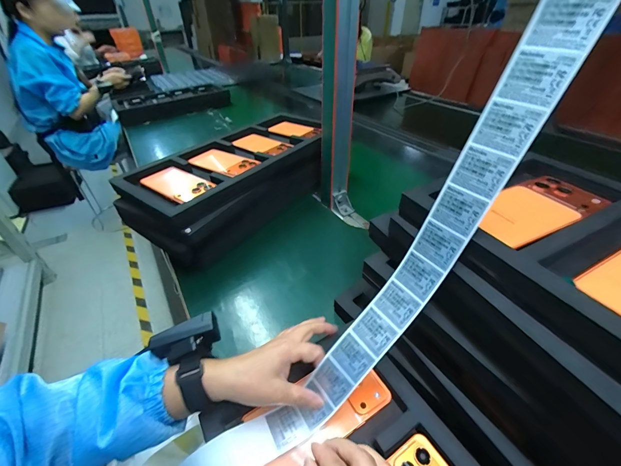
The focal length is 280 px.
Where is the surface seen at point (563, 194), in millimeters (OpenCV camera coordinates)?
(283, -43, 317)

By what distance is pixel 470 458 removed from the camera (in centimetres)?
28.2

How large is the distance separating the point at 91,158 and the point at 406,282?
1721 mm

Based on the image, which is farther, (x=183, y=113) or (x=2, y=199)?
(x=2, y=199)

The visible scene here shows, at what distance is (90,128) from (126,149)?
0.166 meters

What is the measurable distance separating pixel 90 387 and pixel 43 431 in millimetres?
42

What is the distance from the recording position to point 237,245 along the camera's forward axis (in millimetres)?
559

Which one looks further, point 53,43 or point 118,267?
point 118,267

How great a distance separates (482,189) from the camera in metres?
0.241

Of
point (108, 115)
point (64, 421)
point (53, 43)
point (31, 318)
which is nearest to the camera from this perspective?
point (64, 421)

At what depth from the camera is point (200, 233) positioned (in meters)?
0.461

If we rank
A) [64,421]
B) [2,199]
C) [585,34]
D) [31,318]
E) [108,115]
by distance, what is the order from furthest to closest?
[108,115] → [2,199] → [31,318] → [64,421] → [585,34]

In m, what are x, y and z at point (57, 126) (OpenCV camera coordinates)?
(-1.192, -0.500, 1.336)

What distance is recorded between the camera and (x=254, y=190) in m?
0.538

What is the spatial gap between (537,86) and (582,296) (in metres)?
0.157

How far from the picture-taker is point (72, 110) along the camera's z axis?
4.335 ft

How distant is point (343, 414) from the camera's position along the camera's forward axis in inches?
12.48

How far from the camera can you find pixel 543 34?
20.6 cm

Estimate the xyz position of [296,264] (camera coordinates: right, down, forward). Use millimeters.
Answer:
(-25, 59, 525)

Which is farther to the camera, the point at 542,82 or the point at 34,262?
the point at 34,262

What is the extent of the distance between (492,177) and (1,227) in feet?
5.992

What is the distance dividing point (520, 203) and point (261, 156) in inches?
17.66

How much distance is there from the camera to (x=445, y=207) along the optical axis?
26.5 cm
